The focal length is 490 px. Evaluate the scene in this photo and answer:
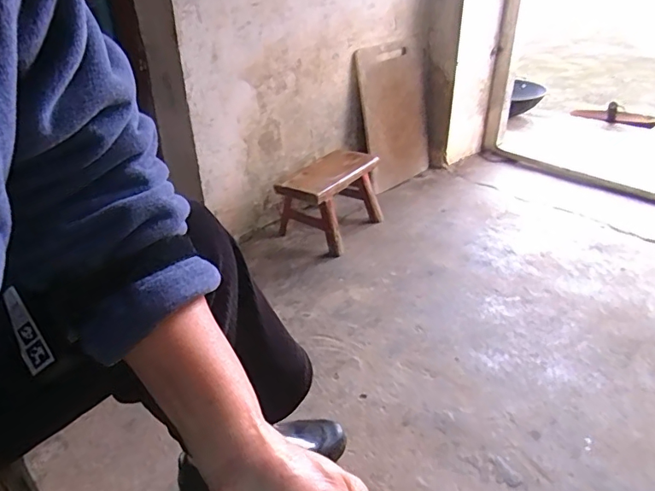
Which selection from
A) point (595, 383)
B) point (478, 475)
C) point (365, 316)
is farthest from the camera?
point (365, 316)

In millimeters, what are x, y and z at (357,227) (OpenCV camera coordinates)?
(78, -48, 1302)

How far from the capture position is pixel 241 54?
1063 mm

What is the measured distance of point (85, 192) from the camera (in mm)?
297

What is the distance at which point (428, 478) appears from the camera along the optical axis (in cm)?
69.8

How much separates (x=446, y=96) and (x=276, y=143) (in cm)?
60.3

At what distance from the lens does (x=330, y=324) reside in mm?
1000

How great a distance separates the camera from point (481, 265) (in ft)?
3.830

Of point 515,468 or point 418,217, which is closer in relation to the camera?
point 515,468

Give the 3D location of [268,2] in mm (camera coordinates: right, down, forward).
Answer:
(-129, -531, 1056)

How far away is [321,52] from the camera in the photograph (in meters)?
1.253

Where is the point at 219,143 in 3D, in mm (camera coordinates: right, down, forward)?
(-247, -233, 1100)

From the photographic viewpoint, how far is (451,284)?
43.65 inches

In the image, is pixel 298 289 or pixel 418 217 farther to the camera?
pixel 418 217

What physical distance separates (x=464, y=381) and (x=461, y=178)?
2.783 ft

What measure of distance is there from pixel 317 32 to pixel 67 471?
1.051m

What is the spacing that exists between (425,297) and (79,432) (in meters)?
0.700

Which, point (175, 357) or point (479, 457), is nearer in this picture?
point (175, 357)

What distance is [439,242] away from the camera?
122.6cm

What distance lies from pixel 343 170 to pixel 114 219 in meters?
0.949

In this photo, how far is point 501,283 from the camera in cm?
110.0

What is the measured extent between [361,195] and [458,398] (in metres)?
0.636

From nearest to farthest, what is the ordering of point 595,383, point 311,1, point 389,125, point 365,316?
point 595,383
point 365,316
point 311,1
point 389,125
